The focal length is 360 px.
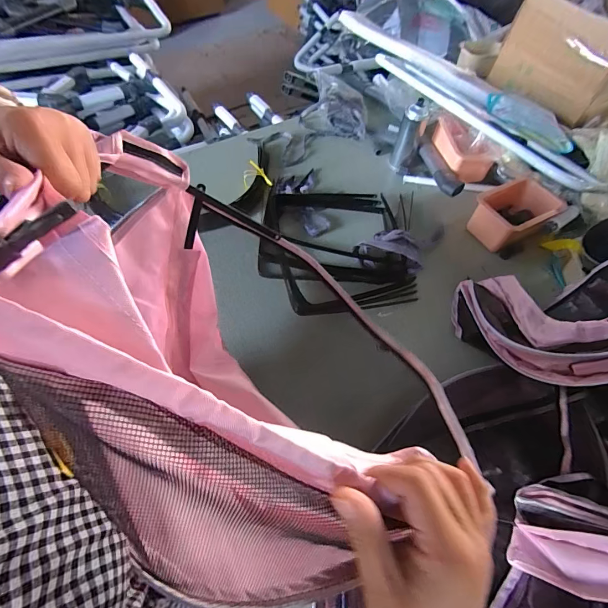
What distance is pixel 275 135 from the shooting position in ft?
3.382

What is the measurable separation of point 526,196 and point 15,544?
3.432 ft

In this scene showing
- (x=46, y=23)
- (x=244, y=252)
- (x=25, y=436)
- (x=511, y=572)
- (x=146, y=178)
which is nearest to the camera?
(x=25, y=436)

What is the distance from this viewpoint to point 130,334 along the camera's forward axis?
0.173m

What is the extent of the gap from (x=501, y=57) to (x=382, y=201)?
0.661m

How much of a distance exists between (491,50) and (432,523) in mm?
1505

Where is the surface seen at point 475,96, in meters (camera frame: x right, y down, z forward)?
(0.453, -0.548, 0.947)

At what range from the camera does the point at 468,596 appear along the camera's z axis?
0.605 ft

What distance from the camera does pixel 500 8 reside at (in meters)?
1.374

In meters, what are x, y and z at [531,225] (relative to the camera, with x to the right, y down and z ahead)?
(0.493, -0.170, 0.777)

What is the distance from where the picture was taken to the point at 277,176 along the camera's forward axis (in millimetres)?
943

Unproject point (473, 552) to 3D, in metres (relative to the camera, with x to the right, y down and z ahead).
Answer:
(0.091, 0.134, 0.194)

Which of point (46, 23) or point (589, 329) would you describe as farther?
point (46, 23)

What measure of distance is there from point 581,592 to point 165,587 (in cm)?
46.2

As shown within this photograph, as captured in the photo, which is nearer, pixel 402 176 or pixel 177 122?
pixel 402 176

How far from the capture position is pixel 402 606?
0.189 metres

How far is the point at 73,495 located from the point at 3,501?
41 millimetres

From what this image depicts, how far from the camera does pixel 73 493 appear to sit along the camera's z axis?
0.758 feet

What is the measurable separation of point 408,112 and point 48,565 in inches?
38.99

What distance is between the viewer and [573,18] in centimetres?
90.3

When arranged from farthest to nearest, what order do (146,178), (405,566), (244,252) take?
(244,252) > (146,178) > (405,566)

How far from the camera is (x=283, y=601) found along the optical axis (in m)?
0.258
